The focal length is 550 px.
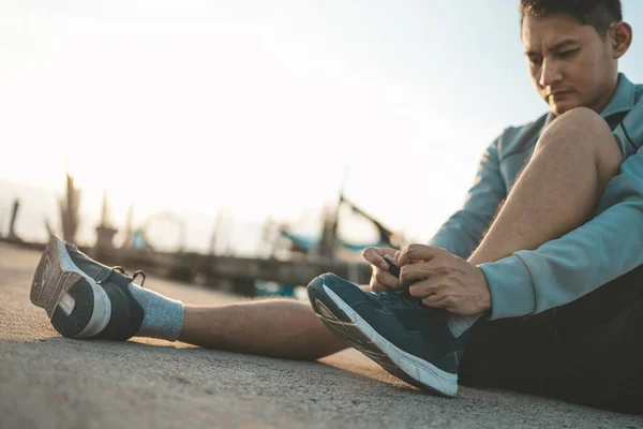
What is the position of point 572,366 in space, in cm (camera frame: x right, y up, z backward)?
(66, -40, -144)

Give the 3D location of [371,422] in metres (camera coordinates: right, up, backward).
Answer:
(0.08, -0.35, -0.93)

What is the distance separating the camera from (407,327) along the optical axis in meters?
1.22

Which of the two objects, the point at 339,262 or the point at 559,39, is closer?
the point at 559,39

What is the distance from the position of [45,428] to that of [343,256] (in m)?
14.0

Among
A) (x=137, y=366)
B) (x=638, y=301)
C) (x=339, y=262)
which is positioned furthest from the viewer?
(x=339, y=262)

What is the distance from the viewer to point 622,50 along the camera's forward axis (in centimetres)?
198

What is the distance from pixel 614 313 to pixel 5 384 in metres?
1.29

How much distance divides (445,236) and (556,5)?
2.84 ft

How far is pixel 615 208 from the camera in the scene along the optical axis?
50.8 inches

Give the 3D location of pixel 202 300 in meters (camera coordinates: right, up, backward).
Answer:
(-1.02, -0.74, -4.68)

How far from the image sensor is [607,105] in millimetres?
1771

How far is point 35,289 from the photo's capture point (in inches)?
59.4

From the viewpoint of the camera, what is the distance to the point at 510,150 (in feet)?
6.61

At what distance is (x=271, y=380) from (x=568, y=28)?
152 cm

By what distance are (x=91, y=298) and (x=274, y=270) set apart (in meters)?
8.49

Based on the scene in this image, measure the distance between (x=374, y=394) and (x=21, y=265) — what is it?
5.16m

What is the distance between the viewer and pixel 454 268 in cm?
120

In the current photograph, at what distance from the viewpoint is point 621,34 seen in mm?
1979

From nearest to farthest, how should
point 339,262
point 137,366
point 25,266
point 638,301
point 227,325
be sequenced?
point 137,366 → point 638,301 → point 227,325 → point 25,266 → point 339,262

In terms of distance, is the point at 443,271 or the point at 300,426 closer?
the point at 300,426

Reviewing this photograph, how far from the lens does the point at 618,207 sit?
4.23 ft

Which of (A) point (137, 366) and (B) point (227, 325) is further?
(B) point (227, 325)
